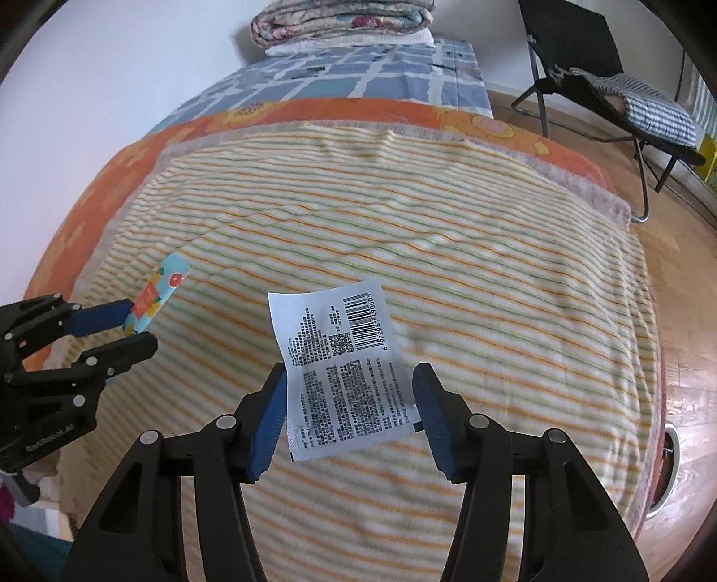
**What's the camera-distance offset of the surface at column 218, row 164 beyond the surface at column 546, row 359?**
0.121 m

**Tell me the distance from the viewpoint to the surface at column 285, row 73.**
0.572 m

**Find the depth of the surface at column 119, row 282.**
0.198 m

